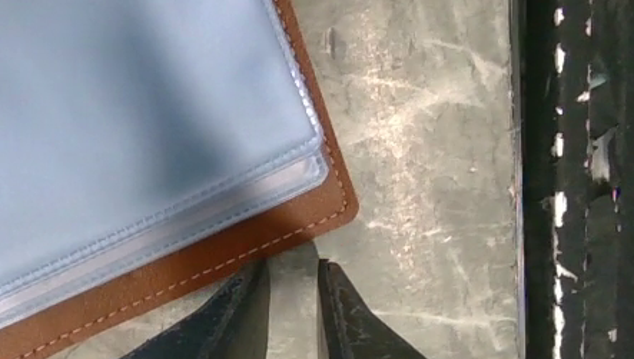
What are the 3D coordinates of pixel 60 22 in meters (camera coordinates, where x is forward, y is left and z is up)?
(0.110, 0.045, 0.028)

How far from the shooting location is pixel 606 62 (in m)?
0.15

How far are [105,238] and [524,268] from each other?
112 mm

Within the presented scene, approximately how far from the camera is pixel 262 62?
12.3 cm

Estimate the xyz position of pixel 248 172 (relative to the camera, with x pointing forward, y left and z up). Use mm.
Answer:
(129, 14, 1)

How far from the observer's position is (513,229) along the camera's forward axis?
0.17m

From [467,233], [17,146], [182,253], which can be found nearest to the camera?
[17,146]

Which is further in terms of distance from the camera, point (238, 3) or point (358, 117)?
point (358, 117)

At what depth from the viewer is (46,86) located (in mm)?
113

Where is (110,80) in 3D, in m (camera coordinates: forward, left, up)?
(0.115, 0.038, 0.018)

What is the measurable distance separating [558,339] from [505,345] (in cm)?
1.7

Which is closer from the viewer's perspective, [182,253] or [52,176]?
[52,176]

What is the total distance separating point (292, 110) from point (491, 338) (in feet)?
0.31

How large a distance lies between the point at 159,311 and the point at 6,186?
4.9cm

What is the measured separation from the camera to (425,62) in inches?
5.70

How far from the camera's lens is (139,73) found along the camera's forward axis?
0.382 feet

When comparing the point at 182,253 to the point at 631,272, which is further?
the point at 631,272

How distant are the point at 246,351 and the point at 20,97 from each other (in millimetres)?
62

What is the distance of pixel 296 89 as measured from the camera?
128 mm

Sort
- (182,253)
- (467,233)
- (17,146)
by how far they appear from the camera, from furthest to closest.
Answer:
1. (467,233)
2. (182,253)
3. (17,146)

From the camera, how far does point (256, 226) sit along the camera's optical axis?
5.55 inches

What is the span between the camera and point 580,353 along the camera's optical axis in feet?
0.61

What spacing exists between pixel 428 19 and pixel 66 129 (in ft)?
0.27
